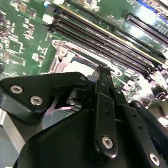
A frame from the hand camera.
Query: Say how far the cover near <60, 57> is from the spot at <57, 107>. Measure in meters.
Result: 0.095
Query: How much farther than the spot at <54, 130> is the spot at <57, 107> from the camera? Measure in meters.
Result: 0.038
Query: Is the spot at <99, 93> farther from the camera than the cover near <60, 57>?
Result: no
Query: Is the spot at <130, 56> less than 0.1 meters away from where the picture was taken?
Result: no
